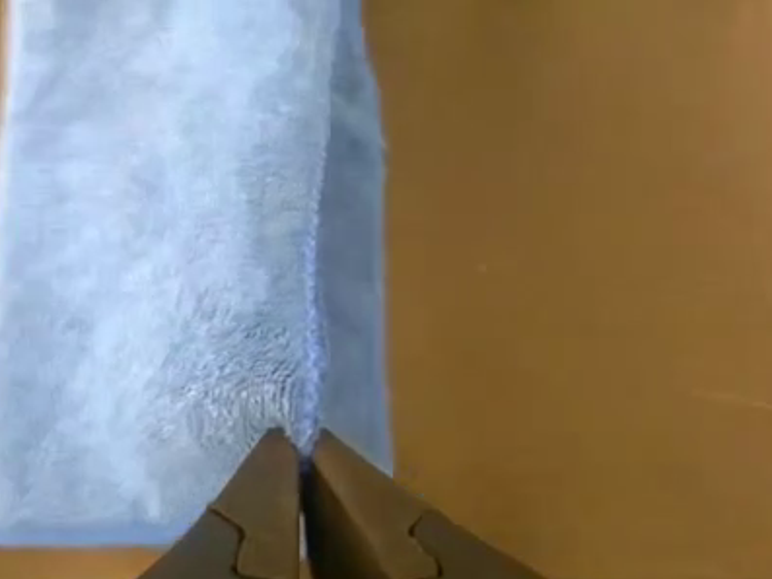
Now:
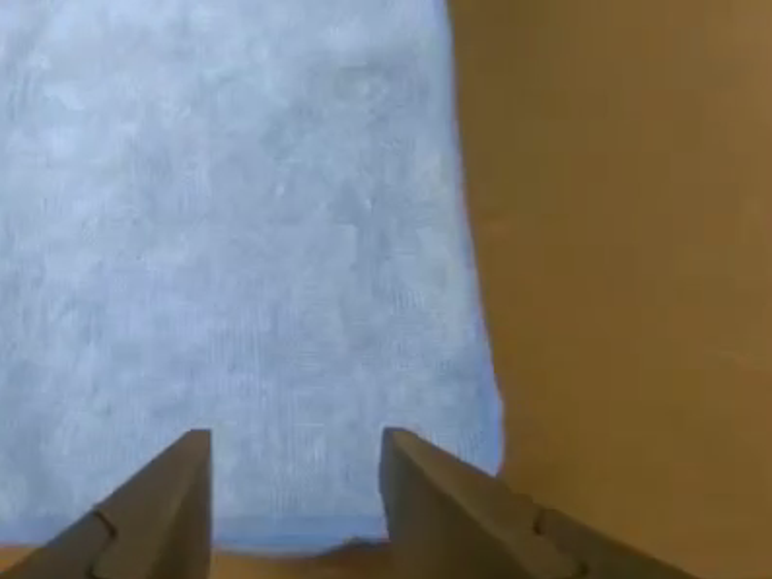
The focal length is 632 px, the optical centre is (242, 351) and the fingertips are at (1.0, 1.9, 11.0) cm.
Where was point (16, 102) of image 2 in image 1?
[39, 134]
